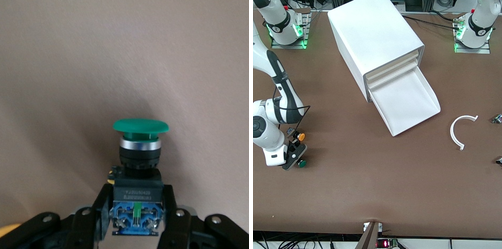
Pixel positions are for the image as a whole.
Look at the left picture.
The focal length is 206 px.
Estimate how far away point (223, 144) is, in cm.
16.8
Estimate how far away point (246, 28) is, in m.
0.162
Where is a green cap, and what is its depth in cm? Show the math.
Pixel: (141, 127)
Edges: (115, 129), (168, 129)
Span in the image = 168 - 115 = 53 px
Physical span ≈ 3.6 cm
Distance = focal length × physical span / span in the image = 206 × 3.6 / 53 = 14.0 cm
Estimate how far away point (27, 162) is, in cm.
15.6
